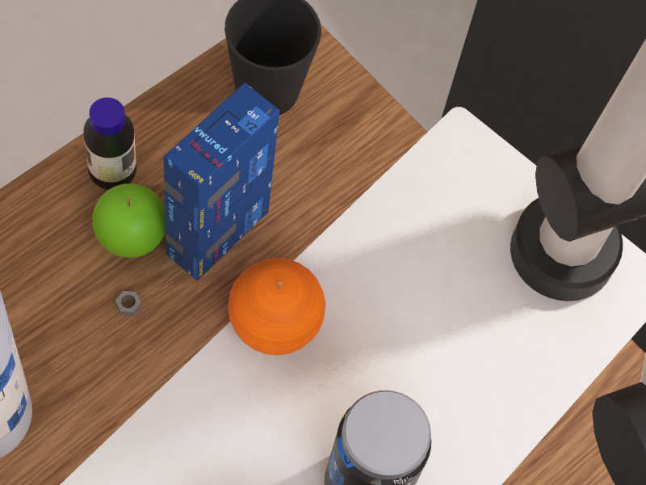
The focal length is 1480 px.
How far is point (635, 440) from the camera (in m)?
0.887
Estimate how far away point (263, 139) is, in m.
1.194
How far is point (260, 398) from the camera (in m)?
1.263
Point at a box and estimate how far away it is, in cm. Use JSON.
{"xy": [220, 180], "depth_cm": 117.4}
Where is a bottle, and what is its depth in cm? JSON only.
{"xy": [110, 144], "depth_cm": 126.9}
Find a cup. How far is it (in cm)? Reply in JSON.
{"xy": [272, 46], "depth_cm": 138.4}
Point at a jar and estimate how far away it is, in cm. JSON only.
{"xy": [380, 442], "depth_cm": 110.8}
